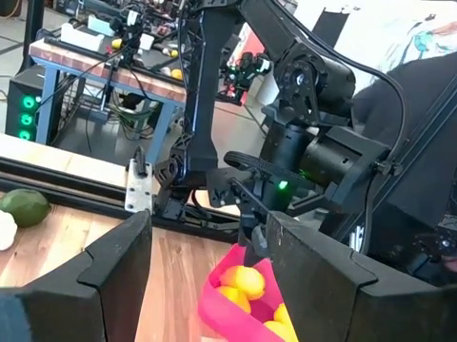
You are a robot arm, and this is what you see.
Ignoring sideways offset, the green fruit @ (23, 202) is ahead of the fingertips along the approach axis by 30.6 centimetres.
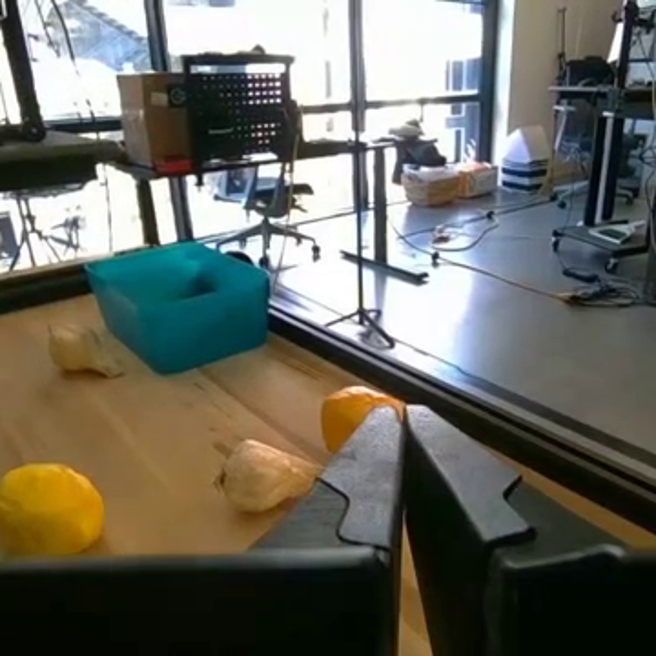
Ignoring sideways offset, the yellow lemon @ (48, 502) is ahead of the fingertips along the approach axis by 15.4 centimetres.
